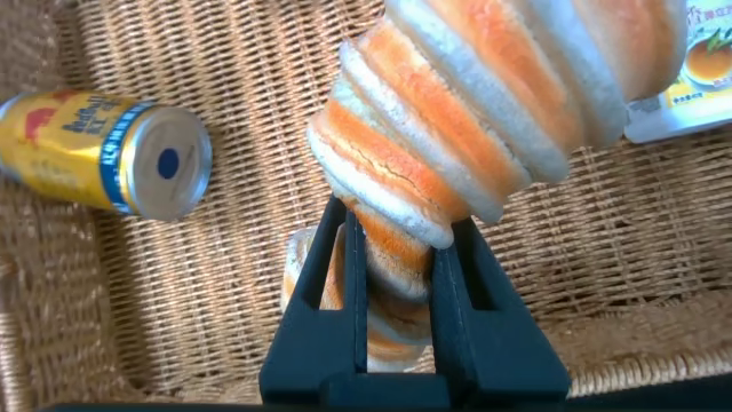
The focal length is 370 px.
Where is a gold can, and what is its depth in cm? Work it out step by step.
Pixel: (108, 152)
Endpoints: (92, 205), (114, 96)
Size in pixels = √((114 − 92)² + (205 − 96)²) = 111 px
Physical size ≈ 5.9 cm
Depth = focal length × physical size / size in pixels = 370 × 5.9 / 111 = 19.7 cm
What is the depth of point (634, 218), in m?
0.20
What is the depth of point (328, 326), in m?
0.07
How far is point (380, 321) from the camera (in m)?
0.10
